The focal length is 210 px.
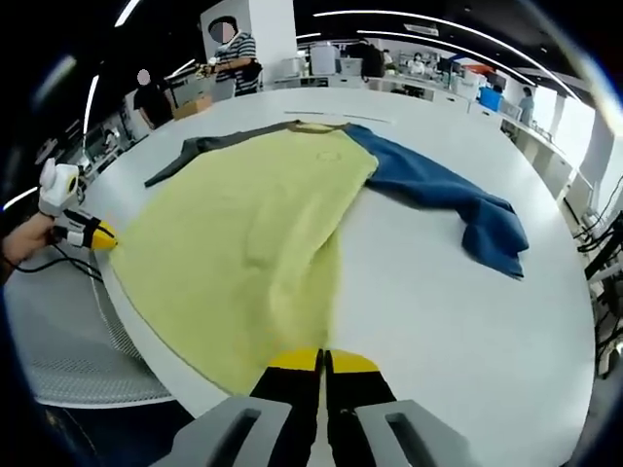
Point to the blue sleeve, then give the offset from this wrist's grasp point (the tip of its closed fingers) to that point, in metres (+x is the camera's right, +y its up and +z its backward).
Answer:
(458, 204), offset (0.139, 0.107, -0.057)

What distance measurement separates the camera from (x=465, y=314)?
114 mm

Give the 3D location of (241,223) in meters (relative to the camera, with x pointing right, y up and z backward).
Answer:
(-0.073, 0.027, -0.185)

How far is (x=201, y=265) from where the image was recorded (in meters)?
0.162

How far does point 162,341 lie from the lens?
12.4 cm

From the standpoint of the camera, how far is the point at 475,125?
450 millimetres

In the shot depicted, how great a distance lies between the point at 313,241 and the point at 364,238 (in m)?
0.040

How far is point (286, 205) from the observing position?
0.189 meters

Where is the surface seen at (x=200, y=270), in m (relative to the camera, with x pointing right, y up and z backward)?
(-0.104, -0.017, -0.159)

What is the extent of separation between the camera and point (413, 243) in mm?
153

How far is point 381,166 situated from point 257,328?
224mm

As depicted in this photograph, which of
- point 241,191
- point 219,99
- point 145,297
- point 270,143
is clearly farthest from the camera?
point 219,99

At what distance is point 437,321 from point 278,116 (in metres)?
0.573

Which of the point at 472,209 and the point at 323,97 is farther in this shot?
the point at 323,97

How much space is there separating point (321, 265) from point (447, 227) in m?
0.118

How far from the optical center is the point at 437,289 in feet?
0.423

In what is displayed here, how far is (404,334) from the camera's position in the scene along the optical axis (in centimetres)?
11.6

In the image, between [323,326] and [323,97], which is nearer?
[323,326]
